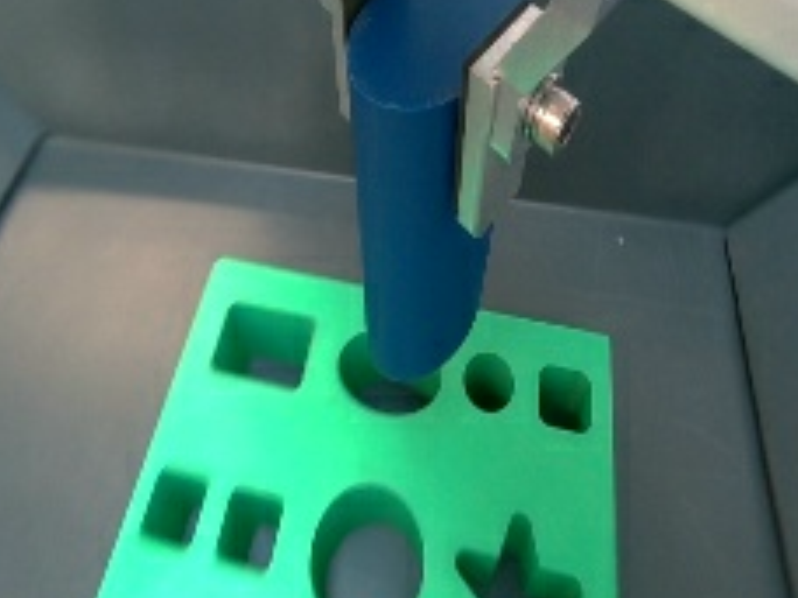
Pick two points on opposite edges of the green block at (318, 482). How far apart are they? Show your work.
True span ≈ 22.8 cm
Endpoints: (141, 482), (610, 482)
Apparent span = 610 - 141 = 469 px
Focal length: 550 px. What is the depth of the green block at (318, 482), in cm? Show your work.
Depth = focal length * true span / apparent span = 550 * 22.8 / 469 = 26.7 cm
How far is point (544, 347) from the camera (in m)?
0.295
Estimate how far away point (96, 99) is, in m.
0.421
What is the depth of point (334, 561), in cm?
29.2
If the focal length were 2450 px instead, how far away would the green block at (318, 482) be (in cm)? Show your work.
Depth = focal length * true span / apparent span = 2450 * 22.8 / 469 = 119.1 cm
